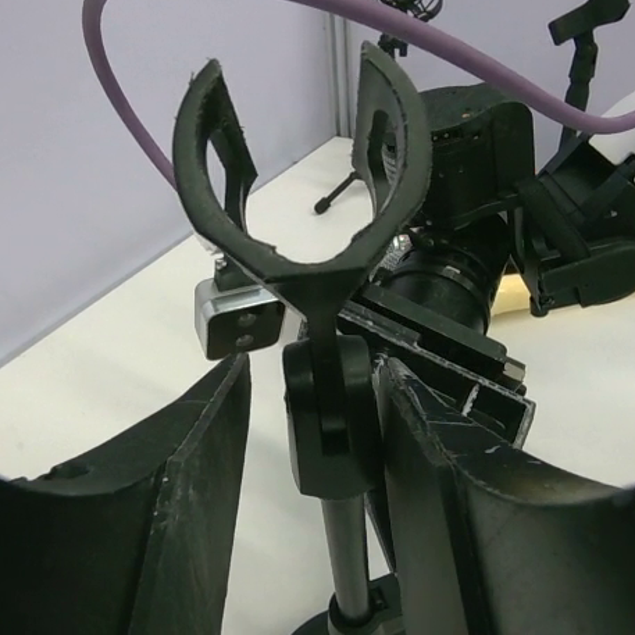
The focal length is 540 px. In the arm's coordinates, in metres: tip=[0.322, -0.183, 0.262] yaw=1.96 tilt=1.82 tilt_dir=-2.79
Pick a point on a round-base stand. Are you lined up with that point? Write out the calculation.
Round-base stand: pixel (385, 610)
Going straight down, the gripper lands: below the image
Gap right in the image ≈ 0.014 m
Gap up in the image ≈ -0.013 m, ignoring height (the point only appears above the landing spot because of the viewpoint)
Image right, in the arm's axes = (cos(yaw), sin(yaw)) = (cos(1.96), sin(1.96)) = (-0.379, 0.925)
Image up, in the arm's axes = (-sin(yaw), cos(yaw)) = (-0.925, -0.379)
Move = gap right × image right + gap up × image up = 0.014 × (-0.379, 0.925) + (-0.013) × (-0.925, -0.379) = (0.007, 0.018) m
Goal = tip + move = (0.322, -0.183) + (0.007, 0.018) = (0.329, -0.165) m
Distance to move = √(0.007² + 0.018²) = 0.019 m
Lined up (within 0.02 m)? 0.019 < 0.02, so yes
